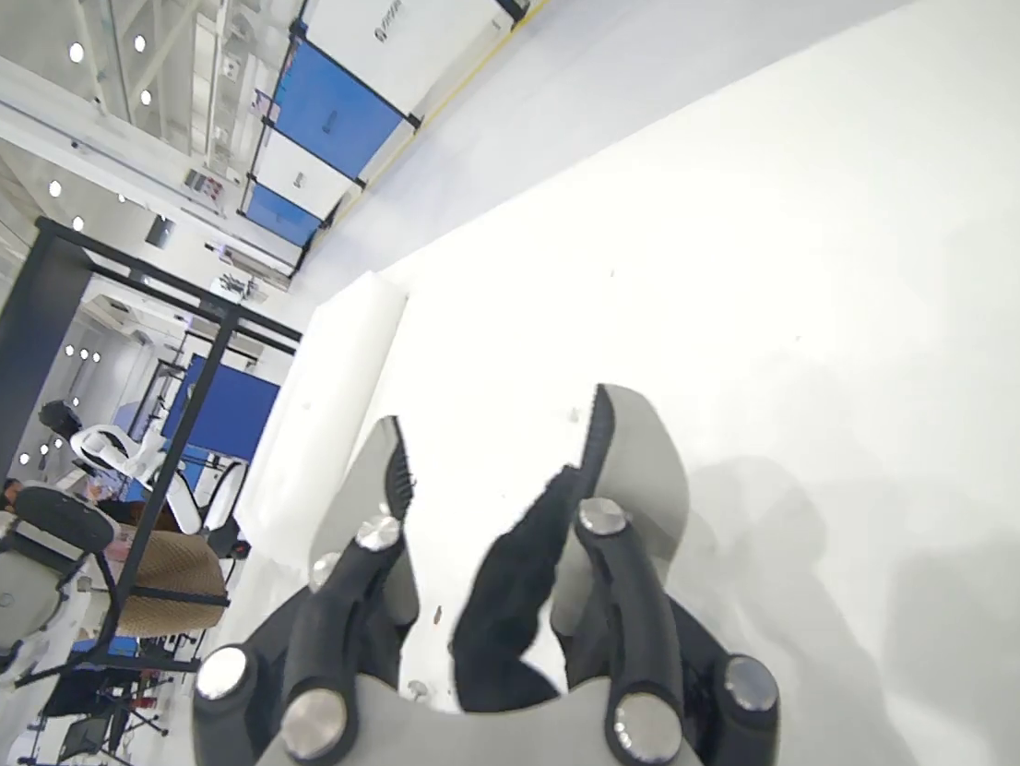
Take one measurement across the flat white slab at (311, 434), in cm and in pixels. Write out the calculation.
Actual size ≈ 29.3 cm
Opposite edges: (264, 556), (375, 273)
Size in the image = sqrt((375 - 264)^2 + (556 - 273)^2) = 304 px
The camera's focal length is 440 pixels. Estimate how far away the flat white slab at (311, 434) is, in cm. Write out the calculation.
Distance from the camera = focal length * actual size / size in the image = 440 * 29.3 / 304 = 42.4 cm
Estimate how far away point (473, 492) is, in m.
0.268
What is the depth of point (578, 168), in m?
0.297
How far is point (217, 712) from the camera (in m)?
0.063
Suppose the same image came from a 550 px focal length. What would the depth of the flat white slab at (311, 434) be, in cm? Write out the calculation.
Distance from the camera = focal length * actual size / size in the image = 550 * 29.3 / 304 = 53.0 cm
